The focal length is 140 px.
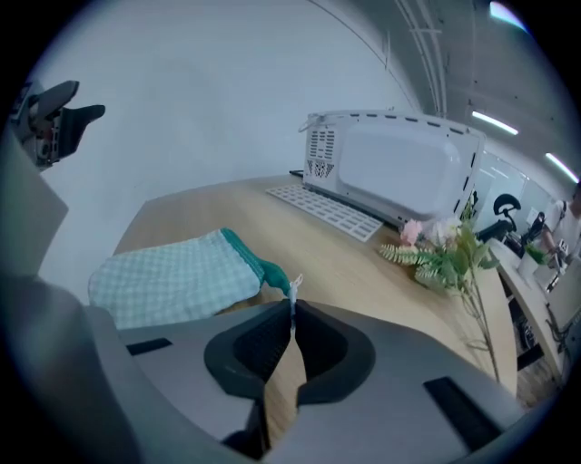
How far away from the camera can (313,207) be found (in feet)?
1.20

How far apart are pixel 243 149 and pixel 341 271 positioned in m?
0.78

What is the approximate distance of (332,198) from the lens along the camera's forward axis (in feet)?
1.40

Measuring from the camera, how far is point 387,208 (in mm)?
287

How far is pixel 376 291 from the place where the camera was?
163 millimetres

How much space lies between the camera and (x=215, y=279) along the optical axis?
140 millimetres

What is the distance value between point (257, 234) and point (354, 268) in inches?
7.02

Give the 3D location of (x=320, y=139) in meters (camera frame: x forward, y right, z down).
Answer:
(0.366, 0.084, -0.284)

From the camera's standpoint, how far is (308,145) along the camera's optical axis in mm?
414

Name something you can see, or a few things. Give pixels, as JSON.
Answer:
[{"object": "pouch", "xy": [173, 277]}]

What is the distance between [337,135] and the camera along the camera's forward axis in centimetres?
31.9

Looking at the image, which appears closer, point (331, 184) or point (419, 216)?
point (419, 216)

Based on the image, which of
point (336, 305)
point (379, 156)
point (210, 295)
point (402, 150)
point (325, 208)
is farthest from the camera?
point (325, 208)

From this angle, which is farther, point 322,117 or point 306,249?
point 322,117

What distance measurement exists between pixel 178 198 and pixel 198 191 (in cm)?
8.5

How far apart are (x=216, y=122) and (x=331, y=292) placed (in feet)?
2.71

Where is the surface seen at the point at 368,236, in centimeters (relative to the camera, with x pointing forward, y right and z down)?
(27.1, 15.9, 0.8)

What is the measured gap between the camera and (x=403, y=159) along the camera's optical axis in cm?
20.8
